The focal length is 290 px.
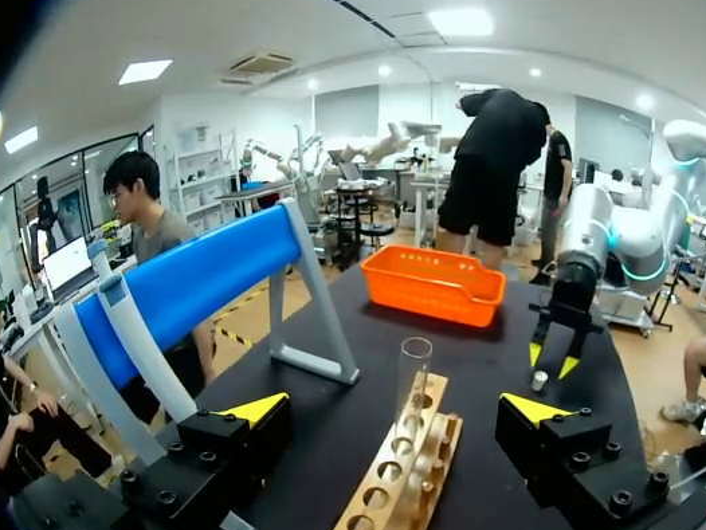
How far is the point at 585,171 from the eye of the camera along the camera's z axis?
335.6cm

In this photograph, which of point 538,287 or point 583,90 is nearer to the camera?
point 538,287

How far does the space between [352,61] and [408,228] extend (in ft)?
8.653

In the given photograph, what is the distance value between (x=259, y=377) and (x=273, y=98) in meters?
6.111

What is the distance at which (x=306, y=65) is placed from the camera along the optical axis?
360.3 centimetres

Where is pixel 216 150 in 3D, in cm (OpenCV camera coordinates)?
(-240.1, -200.3, 427.2)

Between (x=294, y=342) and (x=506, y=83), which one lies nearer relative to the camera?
(x=294, y=342)

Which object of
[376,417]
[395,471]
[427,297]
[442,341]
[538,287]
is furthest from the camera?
[538,287]

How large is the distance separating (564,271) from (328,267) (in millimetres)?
2483

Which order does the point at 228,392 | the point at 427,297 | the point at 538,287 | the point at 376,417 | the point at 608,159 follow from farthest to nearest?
the point at 608,159 → the point at 538,287 → the point at 427,297 → the point at 228,392 → the point at 376,417

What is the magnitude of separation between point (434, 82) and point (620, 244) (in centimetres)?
537.5

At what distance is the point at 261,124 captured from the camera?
498.7cm

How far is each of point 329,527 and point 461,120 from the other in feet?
17.975

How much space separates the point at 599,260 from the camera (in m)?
0.333

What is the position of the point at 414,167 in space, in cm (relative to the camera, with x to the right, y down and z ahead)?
(90.1, -153.0, 415.3)

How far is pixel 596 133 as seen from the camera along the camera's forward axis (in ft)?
10.406

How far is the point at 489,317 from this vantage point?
0.489m

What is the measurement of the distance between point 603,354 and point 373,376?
452 mm

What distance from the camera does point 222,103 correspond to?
161.70 inches

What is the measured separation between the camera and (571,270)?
0.329 metres

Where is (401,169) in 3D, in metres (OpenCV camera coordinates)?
(0.722, -1.491, 4.210)

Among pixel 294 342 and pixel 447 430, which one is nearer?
pixel 447 430

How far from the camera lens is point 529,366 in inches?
15.34
